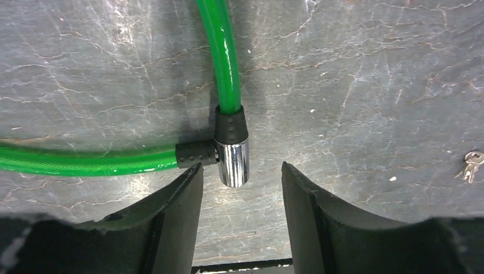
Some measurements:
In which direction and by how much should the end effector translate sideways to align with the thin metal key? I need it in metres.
right: 0.234
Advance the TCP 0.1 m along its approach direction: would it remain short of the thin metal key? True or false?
False.
